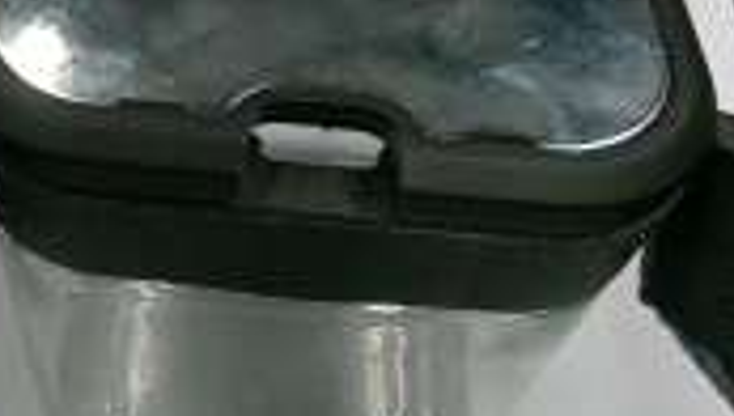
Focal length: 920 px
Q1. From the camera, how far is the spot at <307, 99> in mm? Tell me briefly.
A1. Roughly 70 mm.

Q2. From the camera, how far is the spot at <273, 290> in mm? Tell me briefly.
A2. Roughly 79 mm.

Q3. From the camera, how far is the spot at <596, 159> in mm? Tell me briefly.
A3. Roughly 73 mm.

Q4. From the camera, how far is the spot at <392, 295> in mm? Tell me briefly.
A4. Roughly 80 mm.

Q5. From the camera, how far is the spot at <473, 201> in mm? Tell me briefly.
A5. Roughly 71 mm.

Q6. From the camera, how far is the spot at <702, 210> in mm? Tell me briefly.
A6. Roughly 95 mm.

